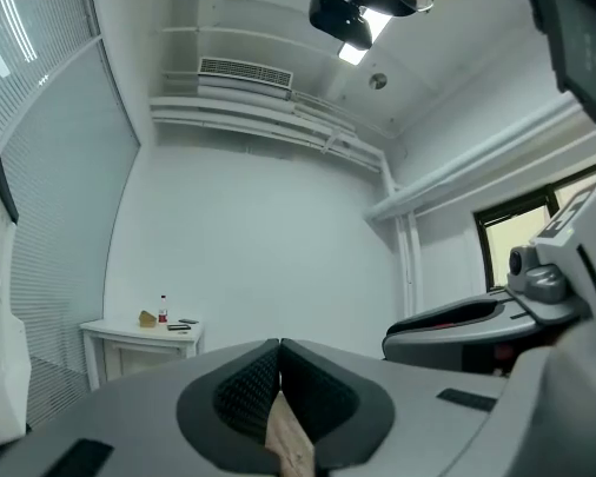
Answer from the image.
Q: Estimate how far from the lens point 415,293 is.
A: About 1968 millimeters from the camera.
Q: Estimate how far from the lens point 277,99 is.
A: About 1561 millimeters from the camera.
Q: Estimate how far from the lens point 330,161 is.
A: About 2442 millimeters from the camera.
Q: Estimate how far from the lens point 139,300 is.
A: About 1137 millimeters from the camera.
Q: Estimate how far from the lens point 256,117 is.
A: About 1712 millimeters from the camera.
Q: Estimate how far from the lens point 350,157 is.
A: About 2194 millimeters from the camera.
